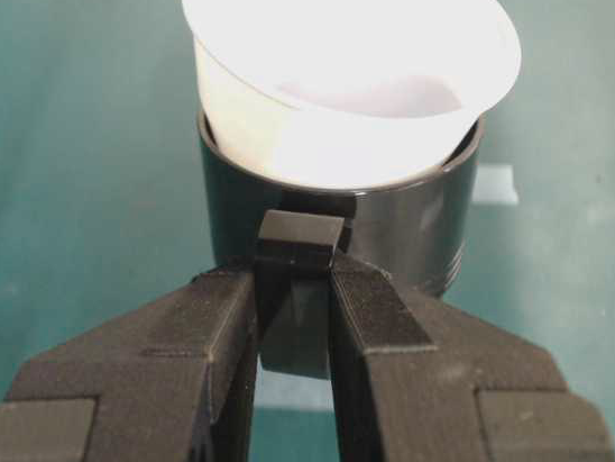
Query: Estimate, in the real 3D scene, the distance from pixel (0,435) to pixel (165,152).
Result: approx. 23.6 cm
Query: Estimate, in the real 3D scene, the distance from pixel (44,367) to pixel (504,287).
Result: approx. 20.6 cm
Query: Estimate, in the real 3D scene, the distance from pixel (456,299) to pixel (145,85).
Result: approx. 17.0 cm
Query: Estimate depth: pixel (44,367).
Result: approx. 8.5 cm
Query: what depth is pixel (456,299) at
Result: approx. 26.0 cm
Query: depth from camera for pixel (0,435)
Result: approx. 7.4 cm
